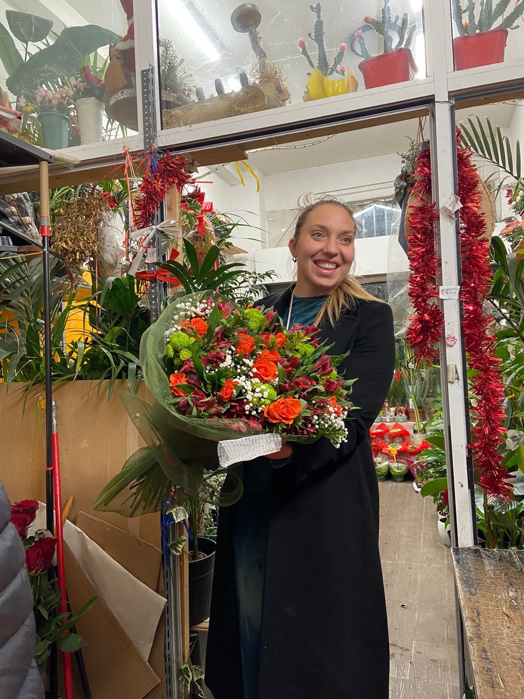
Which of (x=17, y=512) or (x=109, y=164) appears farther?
(x=109, y=164)

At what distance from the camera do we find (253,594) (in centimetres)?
134

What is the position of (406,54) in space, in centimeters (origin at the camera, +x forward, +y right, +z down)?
(147, 42, -86)

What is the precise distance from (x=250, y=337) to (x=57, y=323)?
1.19 m

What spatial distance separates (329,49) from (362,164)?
5670 millimetres

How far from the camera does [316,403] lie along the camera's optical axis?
1.09 m

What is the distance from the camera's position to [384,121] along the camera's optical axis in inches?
61.9

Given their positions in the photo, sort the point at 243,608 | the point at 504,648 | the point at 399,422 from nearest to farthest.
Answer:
the point at 504,648, the point at 243,608, the point at 399,422

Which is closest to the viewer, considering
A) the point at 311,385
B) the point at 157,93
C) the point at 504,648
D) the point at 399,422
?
the point at 504,648

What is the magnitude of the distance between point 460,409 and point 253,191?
21.3ft

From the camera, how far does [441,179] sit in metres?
1.44

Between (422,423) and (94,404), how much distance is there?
443cm

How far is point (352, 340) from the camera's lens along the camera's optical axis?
1336mm

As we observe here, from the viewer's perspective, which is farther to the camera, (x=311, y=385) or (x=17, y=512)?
(x=17, y=512)

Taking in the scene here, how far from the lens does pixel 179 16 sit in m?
1.71

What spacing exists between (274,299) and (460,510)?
2.66ft

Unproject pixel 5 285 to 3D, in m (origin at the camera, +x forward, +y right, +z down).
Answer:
(2.06, -1.04, -0.26)

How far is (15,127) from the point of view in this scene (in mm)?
1658

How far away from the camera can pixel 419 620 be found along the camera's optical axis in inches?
102

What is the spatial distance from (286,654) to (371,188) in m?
6.48

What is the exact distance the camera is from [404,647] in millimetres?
2350

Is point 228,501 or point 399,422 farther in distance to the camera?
point 399,422

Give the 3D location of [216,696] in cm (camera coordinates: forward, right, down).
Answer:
(139, -13, 96)
